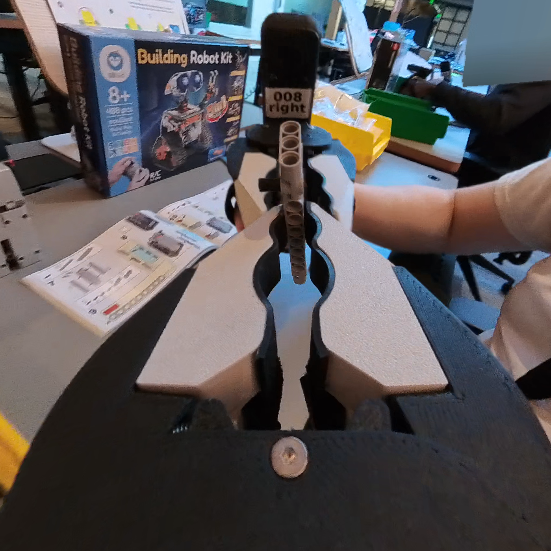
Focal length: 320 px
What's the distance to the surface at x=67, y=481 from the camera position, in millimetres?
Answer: 59
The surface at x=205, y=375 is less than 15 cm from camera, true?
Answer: Yes.
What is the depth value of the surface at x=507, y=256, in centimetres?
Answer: 127
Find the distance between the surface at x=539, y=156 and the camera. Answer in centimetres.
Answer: 102
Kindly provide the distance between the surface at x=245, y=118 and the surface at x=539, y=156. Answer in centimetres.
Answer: 105
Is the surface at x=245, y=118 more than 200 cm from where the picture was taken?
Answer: No.
